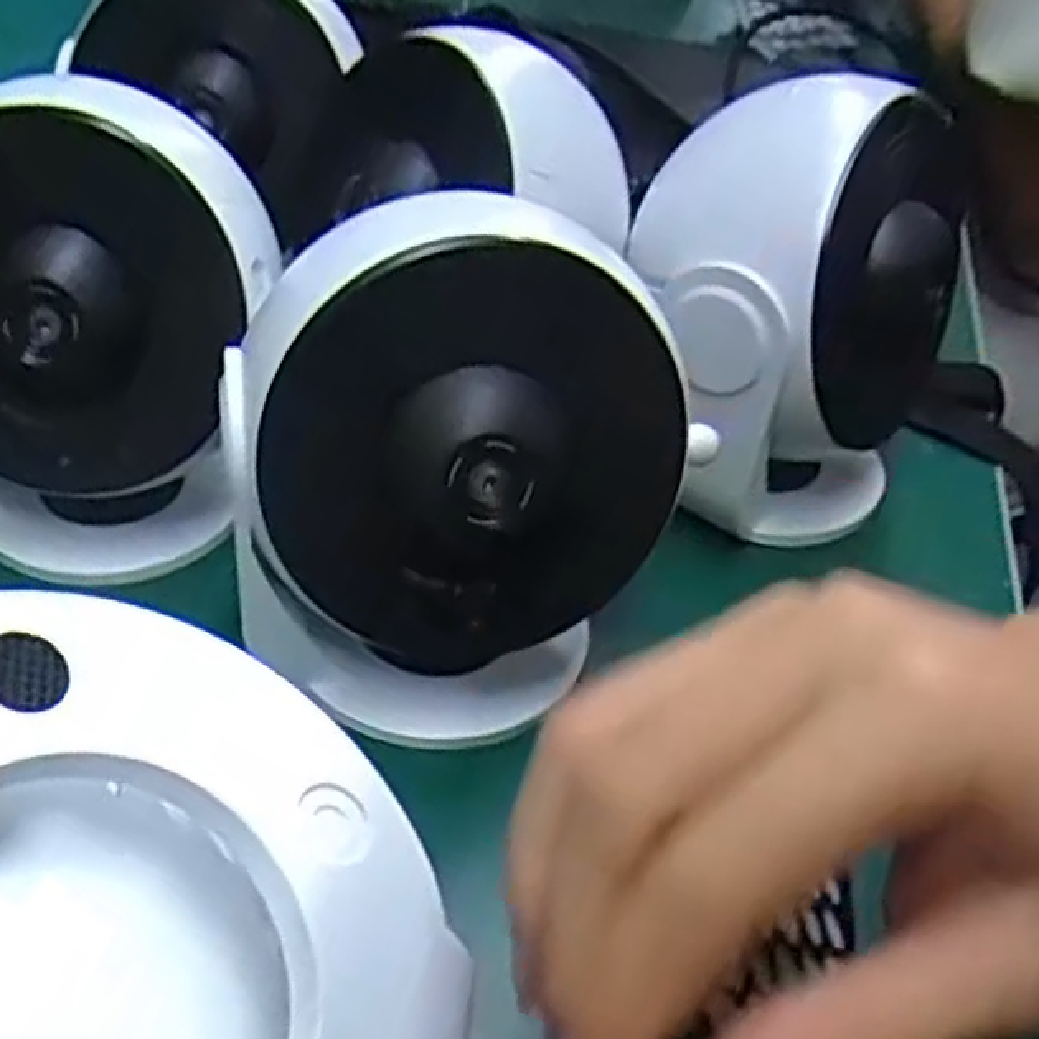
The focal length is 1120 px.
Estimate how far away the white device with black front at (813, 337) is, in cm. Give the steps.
Edge pixels: (801, 74), (798, 547)
True span ≈ 13.9 cm
Span in the image = sqrt((801 - 798)^2 + (547 - 74)^2) = 473 px
Depth = focal length * true span / span in the image = 1120 * 13.9 / 473 = 32.9 cm
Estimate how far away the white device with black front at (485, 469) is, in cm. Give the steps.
Edge pixels: (453, 192), (453, 749)
True span ≈ 13.5 cm
Span in the image = 749 - 192 = 557 px
Depth = focal length * true span / span in the image = 1120 * 13.5 / 557 = 27.1 cm
